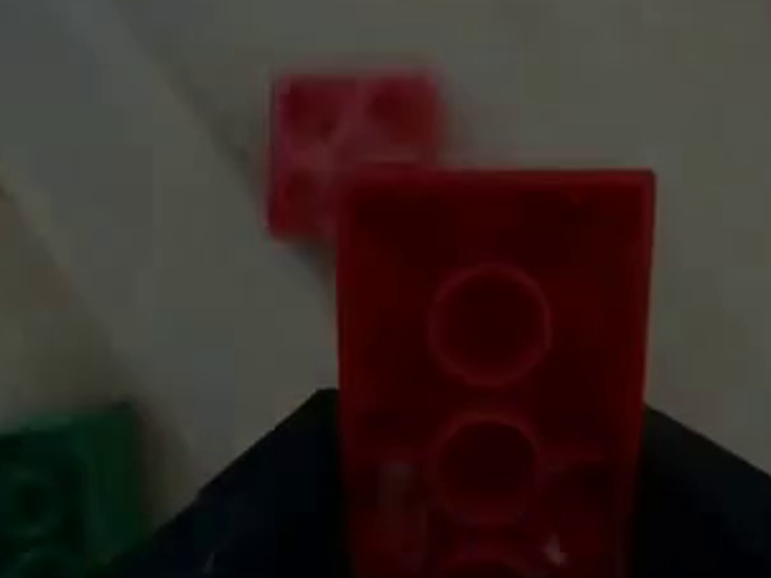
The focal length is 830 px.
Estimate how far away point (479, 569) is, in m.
0.085
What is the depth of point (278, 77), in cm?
17.2
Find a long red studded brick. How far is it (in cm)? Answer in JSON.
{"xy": [489, 406], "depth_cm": 8.4}
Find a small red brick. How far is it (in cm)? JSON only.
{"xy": [354, 141], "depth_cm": 15.4}
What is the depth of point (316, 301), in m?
0.174
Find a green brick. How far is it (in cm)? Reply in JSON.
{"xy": [41, 495], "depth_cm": 16.0}
